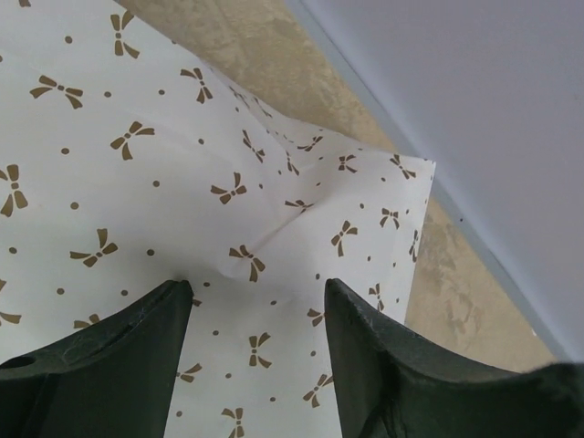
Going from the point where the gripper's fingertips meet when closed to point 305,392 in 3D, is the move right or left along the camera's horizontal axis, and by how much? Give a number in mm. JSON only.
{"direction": "right", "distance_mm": 20}

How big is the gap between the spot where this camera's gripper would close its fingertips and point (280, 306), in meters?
0.027

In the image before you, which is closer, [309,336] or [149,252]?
[149,252]

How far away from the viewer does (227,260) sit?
0.159m

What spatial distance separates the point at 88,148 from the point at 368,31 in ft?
0.763

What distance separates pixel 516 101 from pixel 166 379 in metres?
0.275

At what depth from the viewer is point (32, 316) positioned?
143 mm

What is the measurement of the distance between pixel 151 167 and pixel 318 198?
0.250 ft

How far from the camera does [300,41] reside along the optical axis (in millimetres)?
289

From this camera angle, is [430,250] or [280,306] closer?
[280,306]

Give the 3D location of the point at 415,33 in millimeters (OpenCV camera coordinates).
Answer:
(85, -128, 275)

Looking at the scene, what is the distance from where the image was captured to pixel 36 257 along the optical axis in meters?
0.143

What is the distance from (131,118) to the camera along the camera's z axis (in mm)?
154

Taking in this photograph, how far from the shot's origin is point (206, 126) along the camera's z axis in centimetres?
16.6

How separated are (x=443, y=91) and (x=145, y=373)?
11.30 inches

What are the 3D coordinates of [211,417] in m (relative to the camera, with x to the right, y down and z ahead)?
(-0.034, 0.083, 0.162)

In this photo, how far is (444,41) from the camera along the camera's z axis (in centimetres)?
26.7

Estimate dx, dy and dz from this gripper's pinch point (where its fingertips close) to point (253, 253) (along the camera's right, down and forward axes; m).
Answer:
(-0.002, -0.011, 0.016)

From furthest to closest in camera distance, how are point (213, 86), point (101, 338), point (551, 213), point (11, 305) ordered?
point (551, 213)
point (213, 86)
point (11, 305)
point (101, 338)

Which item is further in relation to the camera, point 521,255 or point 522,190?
point 521,255

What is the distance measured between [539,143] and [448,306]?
16.3cm

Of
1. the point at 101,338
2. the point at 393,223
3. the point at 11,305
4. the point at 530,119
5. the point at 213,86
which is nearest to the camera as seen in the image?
the point at 101,338

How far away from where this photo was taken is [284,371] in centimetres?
17.2

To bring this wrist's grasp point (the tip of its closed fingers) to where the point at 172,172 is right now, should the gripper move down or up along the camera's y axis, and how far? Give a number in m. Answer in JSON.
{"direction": "up", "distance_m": 0.044}

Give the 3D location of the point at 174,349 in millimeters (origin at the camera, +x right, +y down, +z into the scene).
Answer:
(-38, 42, 126)

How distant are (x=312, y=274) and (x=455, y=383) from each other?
0.131 metres

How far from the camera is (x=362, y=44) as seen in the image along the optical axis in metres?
0.311
